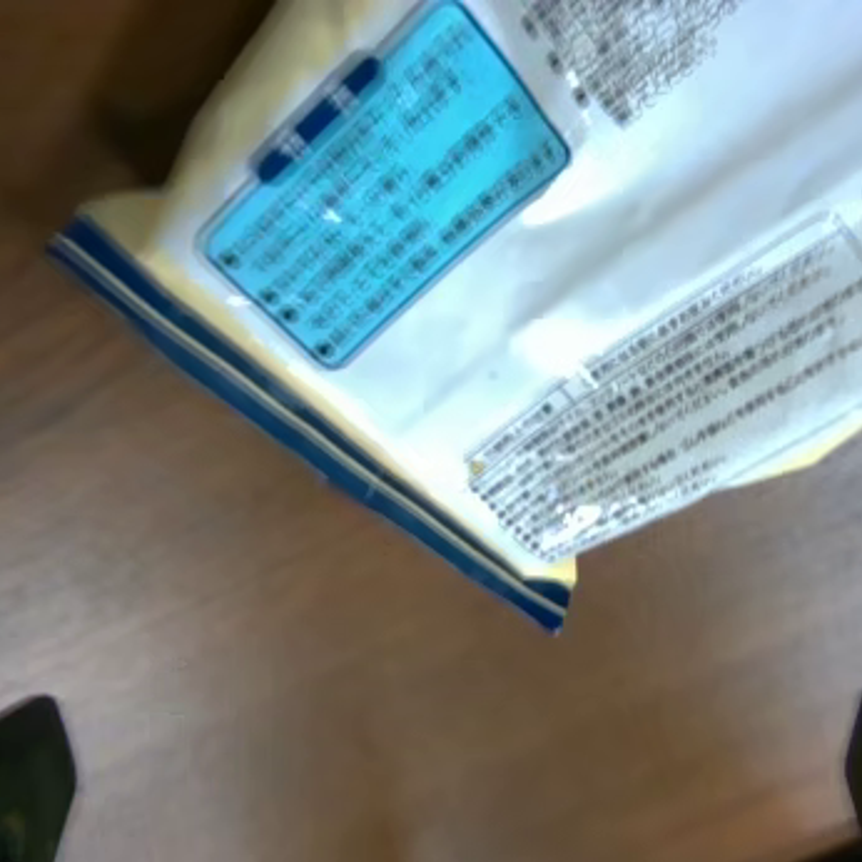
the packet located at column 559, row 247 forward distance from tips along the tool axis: 0.069 m
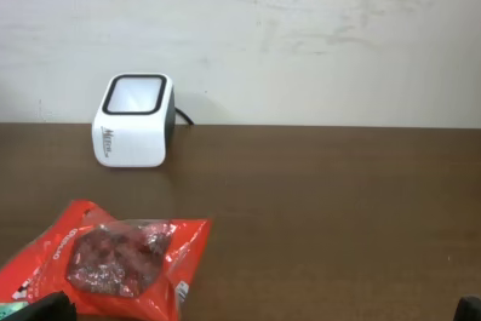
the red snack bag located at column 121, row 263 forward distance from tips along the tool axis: 0.164 m
